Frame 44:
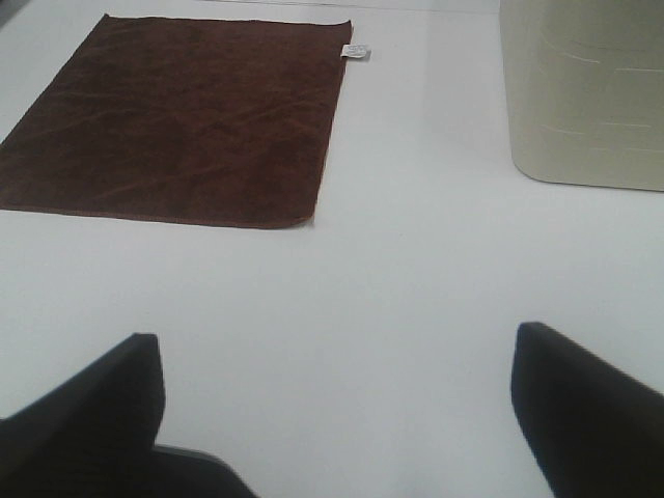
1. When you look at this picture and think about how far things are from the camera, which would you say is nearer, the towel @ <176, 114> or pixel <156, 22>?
The towel @ <176, 114>.
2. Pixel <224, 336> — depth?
39.0 cm.
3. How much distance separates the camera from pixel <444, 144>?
51.4 cm.
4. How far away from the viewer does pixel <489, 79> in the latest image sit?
57.7 cm.
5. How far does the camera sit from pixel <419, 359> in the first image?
37.4 cm.
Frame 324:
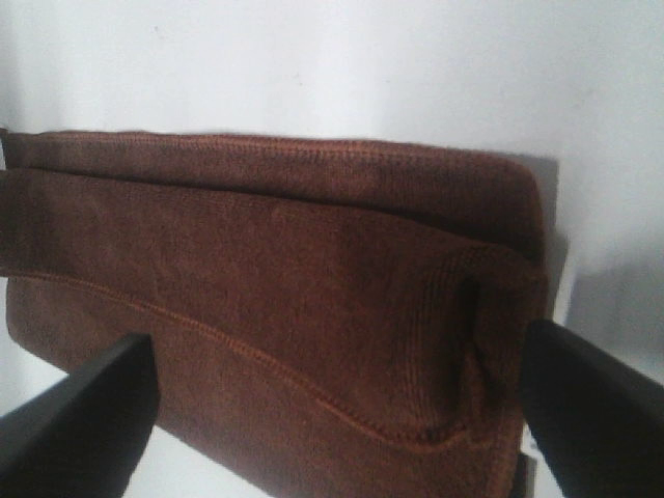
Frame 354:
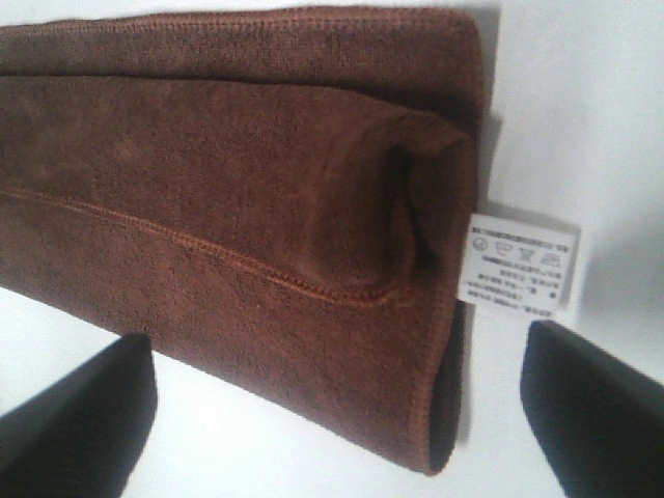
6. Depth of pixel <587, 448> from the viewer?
9.5 cm.
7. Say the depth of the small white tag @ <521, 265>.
14.8 cm.
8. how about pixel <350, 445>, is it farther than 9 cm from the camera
Yes.
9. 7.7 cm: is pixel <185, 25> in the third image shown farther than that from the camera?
Yes.
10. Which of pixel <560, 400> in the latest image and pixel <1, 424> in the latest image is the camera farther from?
Pixel <560, 400> in the latest image.
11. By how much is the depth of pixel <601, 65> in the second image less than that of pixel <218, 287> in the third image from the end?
29.5 cm.
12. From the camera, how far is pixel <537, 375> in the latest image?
11.2 cm.
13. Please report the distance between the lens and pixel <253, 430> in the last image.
24.1 cm.
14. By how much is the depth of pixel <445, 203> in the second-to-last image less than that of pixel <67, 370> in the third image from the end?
23.4 cm.
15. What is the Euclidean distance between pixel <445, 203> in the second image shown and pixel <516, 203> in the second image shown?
1.9 cm.
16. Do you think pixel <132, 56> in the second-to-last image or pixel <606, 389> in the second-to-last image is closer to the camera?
Pixel <606, 389> in the second-to-last image.
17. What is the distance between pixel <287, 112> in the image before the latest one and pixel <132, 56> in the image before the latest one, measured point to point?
10.0 cm.
